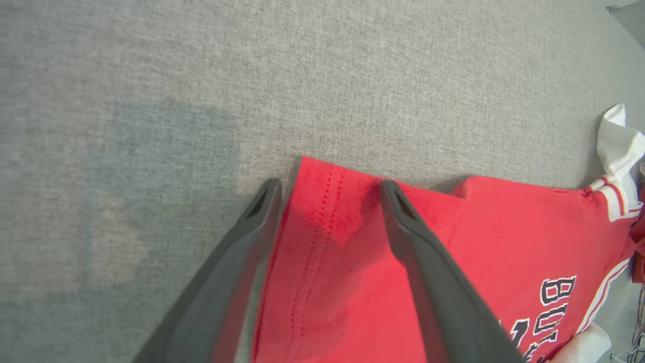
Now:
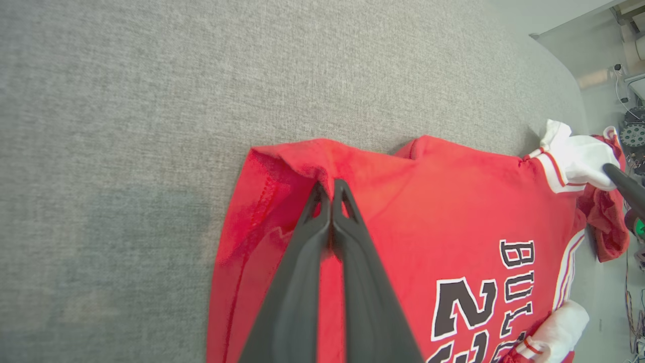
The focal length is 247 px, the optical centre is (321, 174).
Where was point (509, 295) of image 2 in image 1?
[538, 328]
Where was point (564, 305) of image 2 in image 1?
[588, 330]
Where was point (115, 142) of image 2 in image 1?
[146, 219]
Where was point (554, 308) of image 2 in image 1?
[577, 332]
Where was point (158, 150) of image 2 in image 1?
[195, 224]
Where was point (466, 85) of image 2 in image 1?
[544, 104]
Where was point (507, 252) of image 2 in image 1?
[547, 289]
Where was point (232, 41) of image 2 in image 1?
[279, 77]
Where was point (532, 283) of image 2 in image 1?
[563, 315]
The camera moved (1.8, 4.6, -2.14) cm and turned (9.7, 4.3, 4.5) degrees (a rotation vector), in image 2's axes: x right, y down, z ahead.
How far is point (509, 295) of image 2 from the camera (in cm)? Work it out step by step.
Same point in image 1: (538, 328)
Lens distortion: too large to triangulate
Estimated depth ≈ 21.9 cm
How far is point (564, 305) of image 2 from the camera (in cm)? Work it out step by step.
Same point in image 1: (588, 330)
Lens distortion: too large to triangulate
Estimated depth ≈ 27.6 cm
